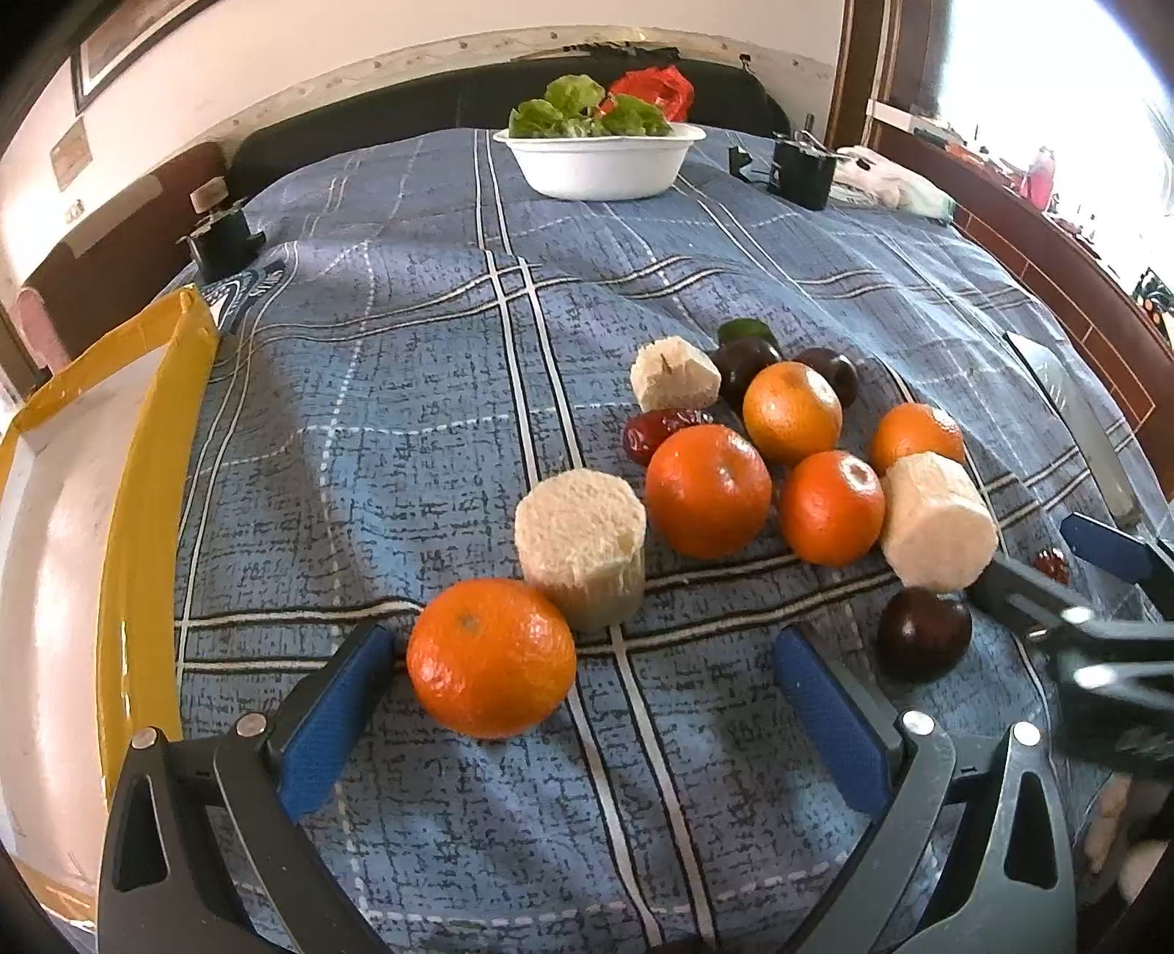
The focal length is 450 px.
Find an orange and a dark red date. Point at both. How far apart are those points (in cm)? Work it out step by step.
Orange: pixel (491, 647), depth: about 8.4 cm
Dark red date: pixel (650, 428), depth: about 13.2 cm
Gap in the image plane: about 6.2 cm
Depth gap = 13.2 - 8.4 = 4.8 cm
Total distance = sqrt(gap in the image plane^2 + depth gap^2) = sqrt(6.2^2 + 4.8^2) = 7.8 cm
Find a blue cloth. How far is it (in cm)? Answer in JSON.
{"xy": [434, 346], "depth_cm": 17.9}
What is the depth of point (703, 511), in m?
0.11
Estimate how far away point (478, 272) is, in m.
0.20
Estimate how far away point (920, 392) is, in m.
0.14
